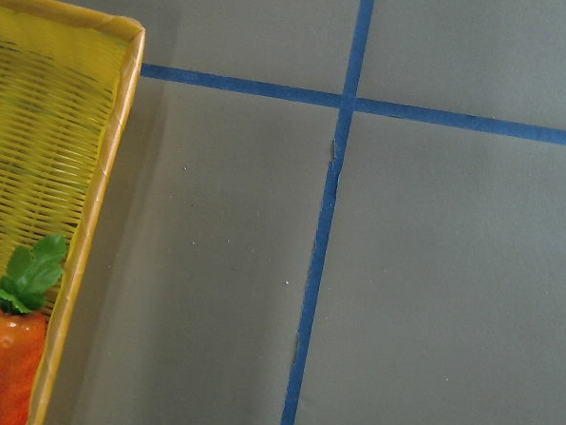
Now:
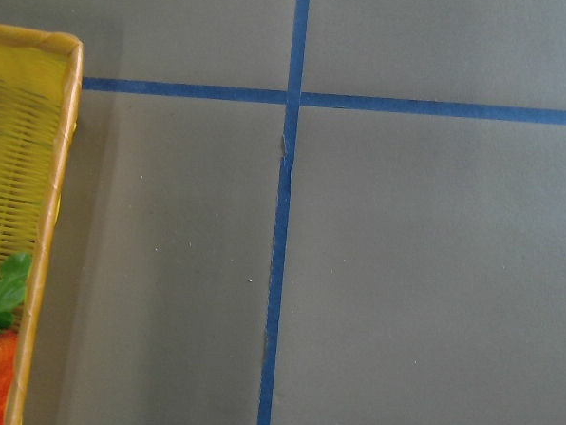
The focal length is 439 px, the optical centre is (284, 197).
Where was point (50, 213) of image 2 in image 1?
[98, 199]
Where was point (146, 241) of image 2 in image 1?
[184, 234]
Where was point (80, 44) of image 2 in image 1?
[143, 30]
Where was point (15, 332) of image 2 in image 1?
[45, 314]
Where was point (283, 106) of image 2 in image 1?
[336, 110]
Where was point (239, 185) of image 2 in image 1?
[284, 186]
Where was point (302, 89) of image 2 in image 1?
[358, 95]
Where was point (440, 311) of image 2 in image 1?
[476, 331]
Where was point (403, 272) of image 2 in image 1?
[443, 289]
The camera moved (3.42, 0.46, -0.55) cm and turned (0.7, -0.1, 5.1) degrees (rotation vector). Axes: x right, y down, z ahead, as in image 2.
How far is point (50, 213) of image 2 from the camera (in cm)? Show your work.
Same point in image 1: (98, 199)
Lens distortion: small
Without the rotation = (98, 199) rotated by (-0.7, 0.1, -5.1) degrees = (100, 221)
Shift in x = 100 - 50 = 50 px
Pixels from centre = 100 - 284 = -184 px
Depth = (focal length * move right - pixels from centre * move ahead) / shift = (439 * 3.42 - (-184) * (-0.55)) / 50 = (1501.38 - 101.2) / 50 = 1400.18 / 50 = 28.0 cm
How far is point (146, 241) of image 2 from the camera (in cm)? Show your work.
Same point in image 1: (184, 234)
Lens distortion: small
Without the rotation = (184, 234) rotated by (-0.7, 0.1, -5.1) degrees = (189, 248)
Shift in x = 189 - 146 = 43 px
Pixels from centre = 189 - 284 = -95 px
Depth = (focal length * move right - pixels from centre * move ahead) / shift = (439 * 3.42 - (-95) * (-0.55)) / 43 = (1501.38 - 52.25) / 43 = 1449.13 / 43 = 33.7 cm
